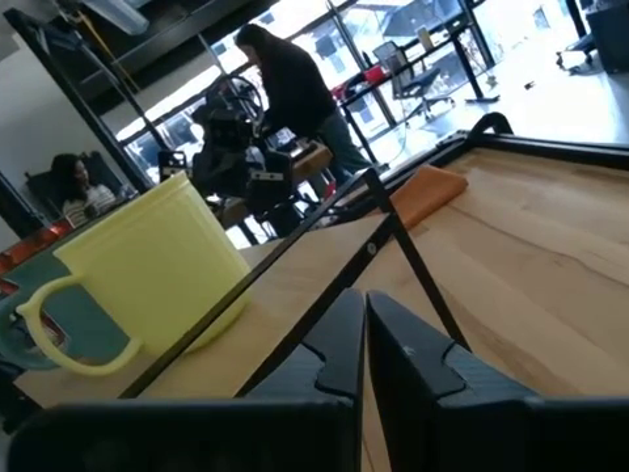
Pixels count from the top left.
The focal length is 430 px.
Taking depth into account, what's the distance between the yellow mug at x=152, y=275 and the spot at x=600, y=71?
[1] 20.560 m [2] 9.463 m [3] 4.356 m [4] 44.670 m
[3]
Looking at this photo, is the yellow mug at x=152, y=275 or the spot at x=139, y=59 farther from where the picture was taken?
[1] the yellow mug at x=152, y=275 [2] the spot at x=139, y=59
[2]
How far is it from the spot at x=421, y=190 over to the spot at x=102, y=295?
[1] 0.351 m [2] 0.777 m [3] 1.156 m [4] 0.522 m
[4]
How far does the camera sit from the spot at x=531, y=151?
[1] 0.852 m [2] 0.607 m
[2]
